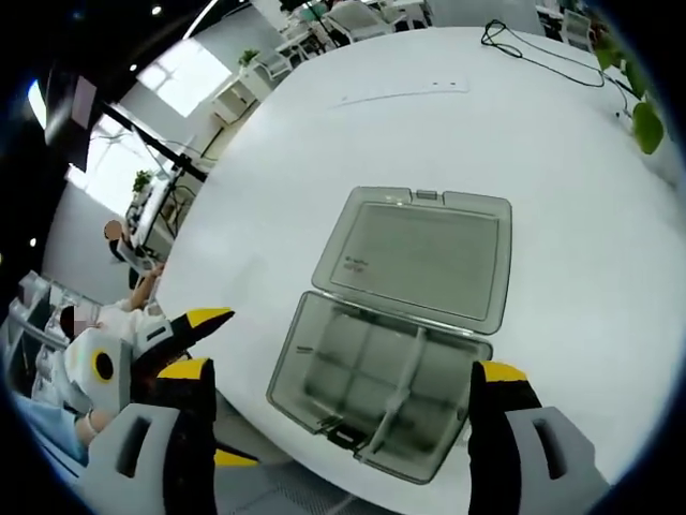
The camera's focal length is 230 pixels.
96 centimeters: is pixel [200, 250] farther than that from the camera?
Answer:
no
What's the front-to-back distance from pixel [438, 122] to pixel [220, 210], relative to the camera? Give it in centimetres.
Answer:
It's 20 centimeters farther away.
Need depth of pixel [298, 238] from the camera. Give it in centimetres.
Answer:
Maybe 29 centimeters.
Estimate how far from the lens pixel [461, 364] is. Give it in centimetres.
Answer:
Roughly 15 centimeters.
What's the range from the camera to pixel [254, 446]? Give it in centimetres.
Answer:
20 centimeters, roughly.
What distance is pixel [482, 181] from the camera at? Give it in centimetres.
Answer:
The depth is 20 centimeters.
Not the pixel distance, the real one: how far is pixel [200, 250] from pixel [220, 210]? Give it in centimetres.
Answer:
Roughly 10 centimeters in a straight line.
